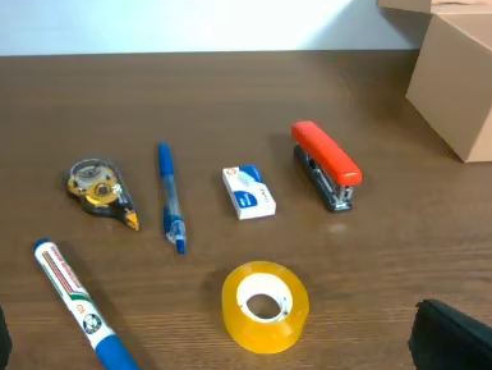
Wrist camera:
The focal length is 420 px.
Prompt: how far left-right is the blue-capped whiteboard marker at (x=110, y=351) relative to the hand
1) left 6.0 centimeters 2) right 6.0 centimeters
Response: 1) left 6.0 centimeters

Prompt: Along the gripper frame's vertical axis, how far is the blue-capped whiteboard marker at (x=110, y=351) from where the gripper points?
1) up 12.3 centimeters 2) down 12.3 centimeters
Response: 2) down 12.3 centimeters

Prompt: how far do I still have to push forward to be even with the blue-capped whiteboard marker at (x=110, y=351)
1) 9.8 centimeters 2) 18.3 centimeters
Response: 1) 9.8 centimeters

